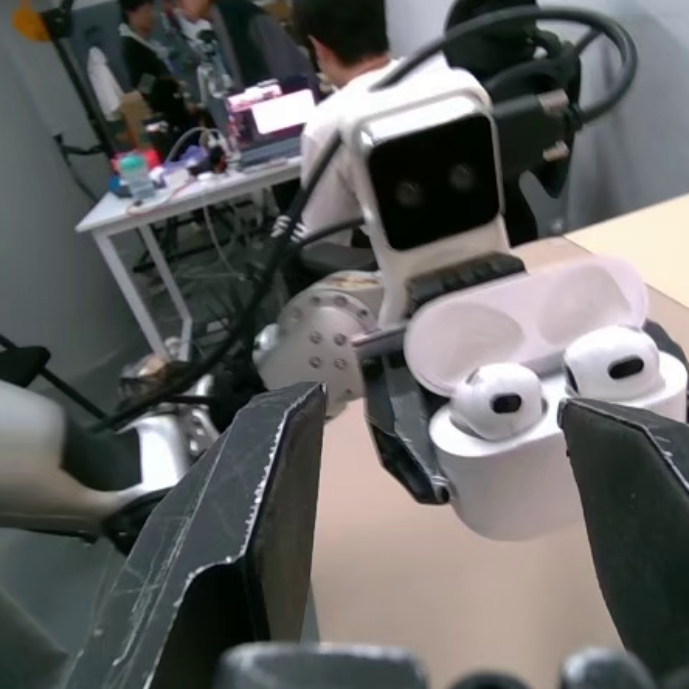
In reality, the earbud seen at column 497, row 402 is 2.0 cm wide.
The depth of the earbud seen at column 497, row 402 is 12.7 cm.
